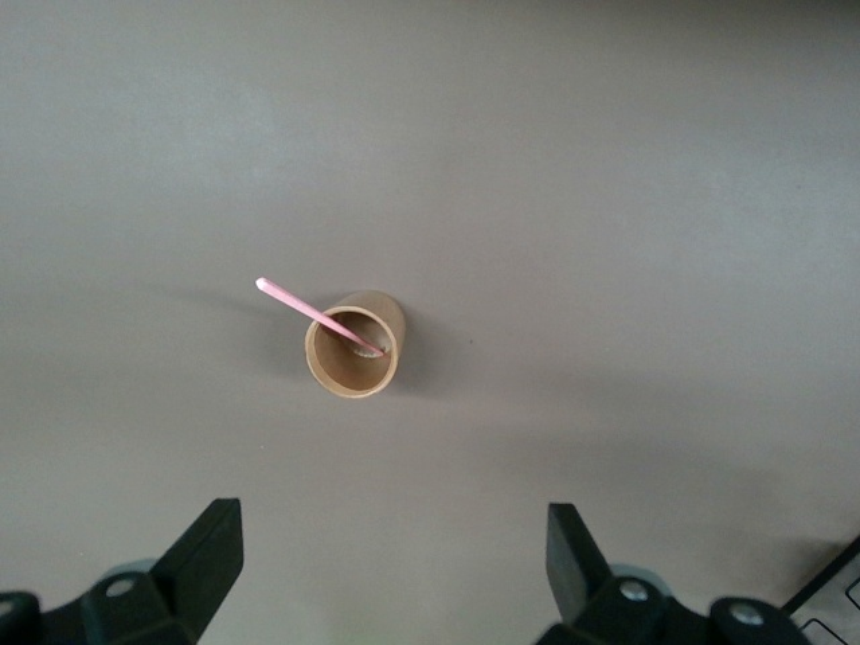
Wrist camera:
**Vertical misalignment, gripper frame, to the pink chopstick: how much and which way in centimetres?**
Up 6.6 cm

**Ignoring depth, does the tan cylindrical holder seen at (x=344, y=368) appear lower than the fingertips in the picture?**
No

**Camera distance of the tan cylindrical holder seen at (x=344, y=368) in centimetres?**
50.4 cm

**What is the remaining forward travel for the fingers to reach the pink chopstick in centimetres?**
20.2 cm

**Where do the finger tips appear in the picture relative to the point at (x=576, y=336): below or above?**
Below

